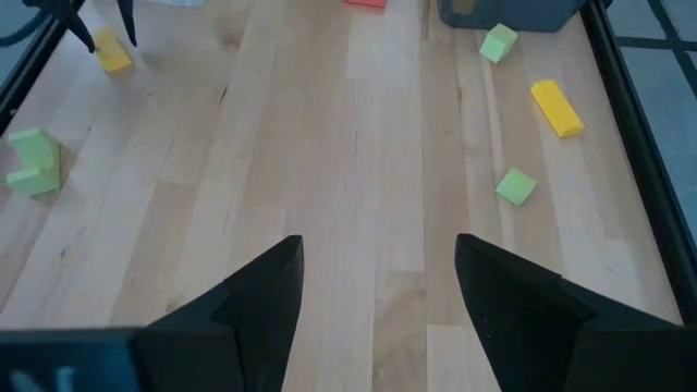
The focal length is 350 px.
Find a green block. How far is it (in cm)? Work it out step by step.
Location: (516, 185)
Edge pixels: (503, 179), (529, 195)
Span in pixels = sqrt((529 - 503)**2 + (195 - 179)**2) = 31 px
Actual span ~ 3.1 cm
Distance = focal length * actual span / span in pixels = 350 * 3.1 / 31 = 35.0 cm
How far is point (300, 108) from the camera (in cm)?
42.4
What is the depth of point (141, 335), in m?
0.036
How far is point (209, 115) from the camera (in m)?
0.414
